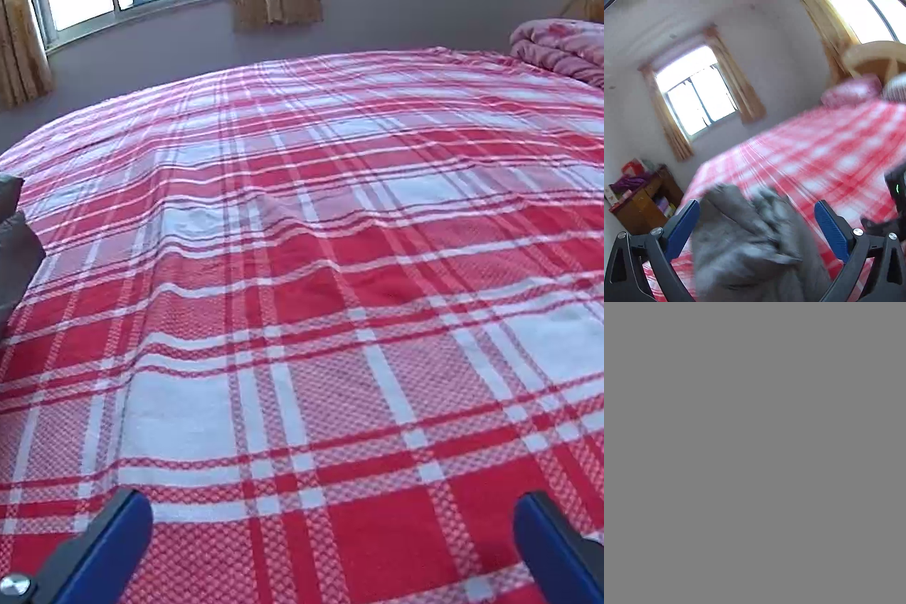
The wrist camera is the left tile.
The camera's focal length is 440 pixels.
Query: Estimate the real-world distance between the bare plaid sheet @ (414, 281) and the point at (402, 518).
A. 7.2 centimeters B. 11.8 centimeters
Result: B. 11.8 centimeters
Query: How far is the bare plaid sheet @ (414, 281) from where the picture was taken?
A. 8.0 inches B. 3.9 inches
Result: A. 8.0 inches
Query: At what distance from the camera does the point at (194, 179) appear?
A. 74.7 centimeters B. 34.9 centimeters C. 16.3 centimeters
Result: B. 34.9 centimeters
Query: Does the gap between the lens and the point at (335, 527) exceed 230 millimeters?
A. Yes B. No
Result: B. No
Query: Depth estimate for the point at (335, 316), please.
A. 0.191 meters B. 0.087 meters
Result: A. 0.191 meters
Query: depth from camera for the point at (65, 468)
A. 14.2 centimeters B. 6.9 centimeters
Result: A. 14.2 centimeters
